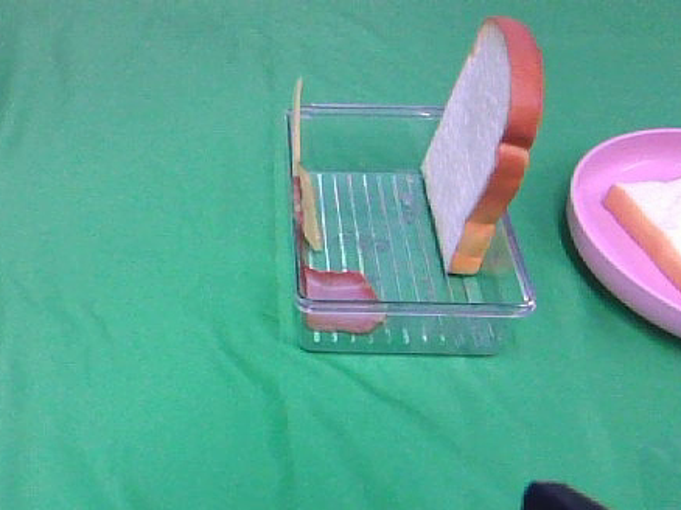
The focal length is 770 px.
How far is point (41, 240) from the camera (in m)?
0.518
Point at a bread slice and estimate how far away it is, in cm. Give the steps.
Location: (474, 164)
Edge pixels: (440, 249), (529, 30)
Apparent span = sqrt((529 - 440)^2 + (249 - 30)^2) = 236 px
Physical span: about 14.0 cm
Depth = focal length * physical span / apparent span = 770 * 14.0 / 236 = 45.7 cm
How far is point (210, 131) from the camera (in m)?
0.603
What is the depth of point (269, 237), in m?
0.527
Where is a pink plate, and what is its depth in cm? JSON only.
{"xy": [650, 154], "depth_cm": 56.9}
